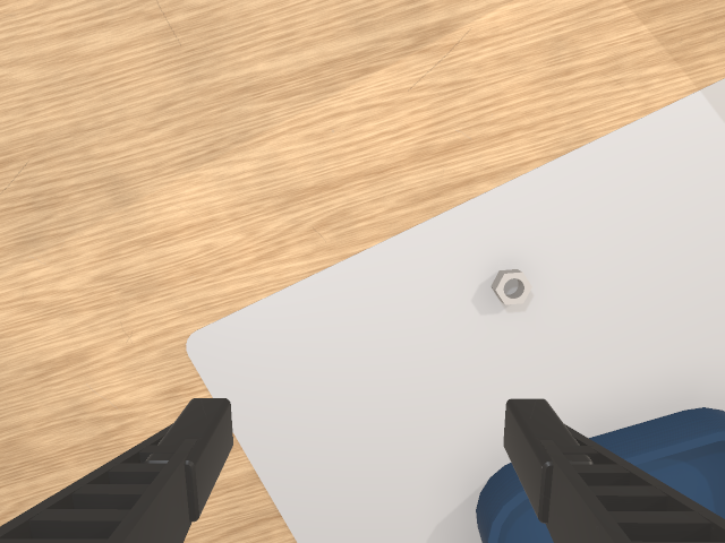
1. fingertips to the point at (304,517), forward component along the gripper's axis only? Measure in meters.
The point at (304,517) lies ahead of the gripper tips, along the gripper axis, by 0.181 m.
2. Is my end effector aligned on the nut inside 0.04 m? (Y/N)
N
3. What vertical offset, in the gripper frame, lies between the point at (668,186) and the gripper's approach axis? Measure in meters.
To line the gripper up with the point at (668,186) in its own frame, it must move 0.044 m up.
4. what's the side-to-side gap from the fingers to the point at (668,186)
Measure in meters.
The TCP must translate sideways to align with the point at (668,186), by 0.181 m to the right.
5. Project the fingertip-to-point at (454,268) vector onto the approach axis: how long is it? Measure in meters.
Projected onto the approach axis, the distance from the fingertips to the point at (454,268) comes to 0.191 m.
